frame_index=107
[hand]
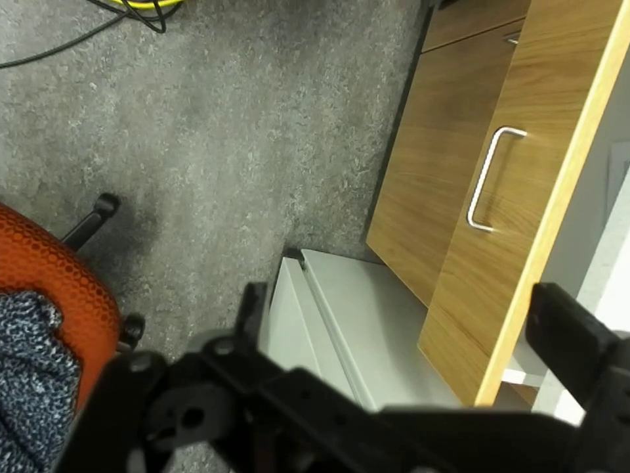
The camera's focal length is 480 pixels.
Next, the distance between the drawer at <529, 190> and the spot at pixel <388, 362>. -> Around 39.0 centimetres, point to point.
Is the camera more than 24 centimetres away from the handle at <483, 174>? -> yep
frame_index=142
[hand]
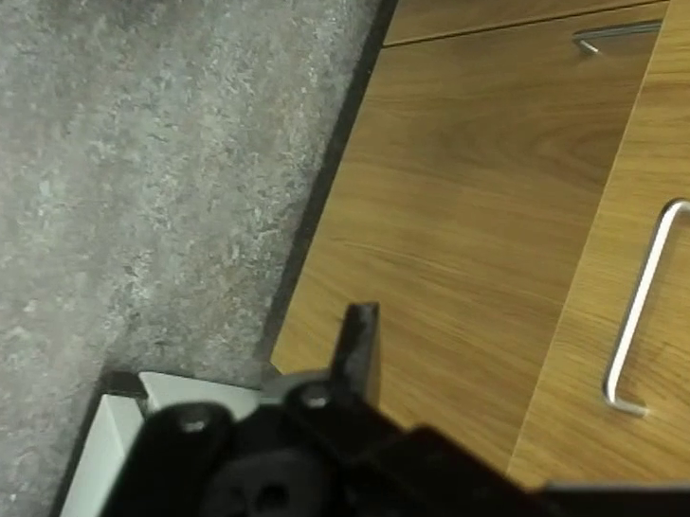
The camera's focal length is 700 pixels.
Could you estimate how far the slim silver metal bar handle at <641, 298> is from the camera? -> It's about 32.0 centimetres away.
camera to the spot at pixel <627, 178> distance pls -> Maybe 37.5 centimetres.
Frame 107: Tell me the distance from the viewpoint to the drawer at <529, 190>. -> About 45.9 centimetres from the camera.
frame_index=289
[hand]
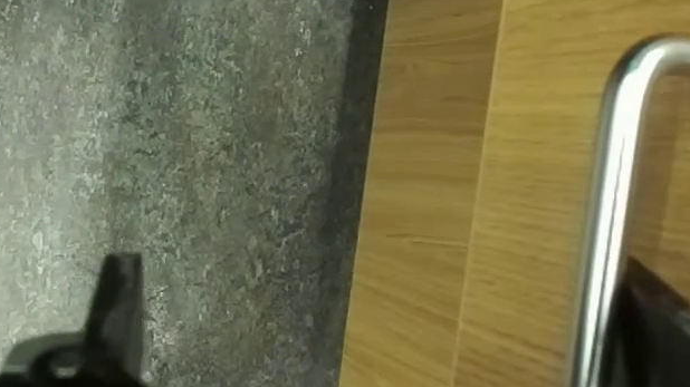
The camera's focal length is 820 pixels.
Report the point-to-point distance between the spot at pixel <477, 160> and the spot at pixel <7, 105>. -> ~45.8 centimetres
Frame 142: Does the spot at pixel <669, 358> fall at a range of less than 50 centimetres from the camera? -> yep
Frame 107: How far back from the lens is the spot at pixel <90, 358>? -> It's roughly 78.3 centimetres from the lens.
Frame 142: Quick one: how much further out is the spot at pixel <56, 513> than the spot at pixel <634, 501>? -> Estimated 87.1 centimetres.
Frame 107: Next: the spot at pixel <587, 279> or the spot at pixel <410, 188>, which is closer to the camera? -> The spot at pixel <587, 279> is the nearer one.
